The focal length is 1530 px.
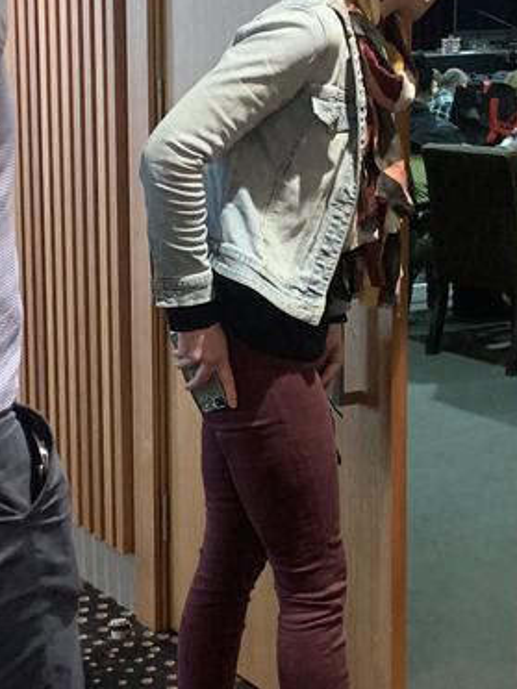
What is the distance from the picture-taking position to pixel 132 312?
11.8 ft

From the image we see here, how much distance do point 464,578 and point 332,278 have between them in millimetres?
1853

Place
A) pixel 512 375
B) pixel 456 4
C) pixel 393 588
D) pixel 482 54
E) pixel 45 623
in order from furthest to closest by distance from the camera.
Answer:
1. pixel 456 4
2. pixel 482 54
3. pixel 512 375
4. pixel 393 588
5. pixel 45 623

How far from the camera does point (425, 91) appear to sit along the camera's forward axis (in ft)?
32.2

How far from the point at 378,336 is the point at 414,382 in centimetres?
383

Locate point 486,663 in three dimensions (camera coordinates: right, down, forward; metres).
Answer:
(0.52, 0.72, 3.44)

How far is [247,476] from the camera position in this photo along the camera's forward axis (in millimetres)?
2365

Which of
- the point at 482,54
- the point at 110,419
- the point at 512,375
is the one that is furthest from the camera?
the point at 482,54

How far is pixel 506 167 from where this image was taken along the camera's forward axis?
20.7ft

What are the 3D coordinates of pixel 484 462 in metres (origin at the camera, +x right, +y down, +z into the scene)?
(0.76, 0.40, 5.19)

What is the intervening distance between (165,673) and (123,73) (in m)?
1.38

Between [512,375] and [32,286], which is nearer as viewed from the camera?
[32,286]

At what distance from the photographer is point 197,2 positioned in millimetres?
3212

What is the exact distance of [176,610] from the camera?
359cm

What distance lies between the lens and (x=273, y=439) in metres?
2.33

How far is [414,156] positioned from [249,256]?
18.6 feet

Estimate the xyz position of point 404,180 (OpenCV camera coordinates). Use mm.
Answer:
(239, -268, 2536)

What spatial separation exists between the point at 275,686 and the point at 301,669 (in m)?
0.76

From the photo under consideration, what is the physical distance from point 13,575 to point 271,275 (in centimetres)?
84

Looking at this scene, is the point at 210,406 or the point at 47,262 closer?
the point at 210,406

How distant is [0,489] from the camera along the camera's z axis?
5.14ft

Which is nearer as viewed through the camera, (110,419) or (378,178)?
(378,178)

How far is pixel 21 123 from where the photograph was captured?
4.10 metres
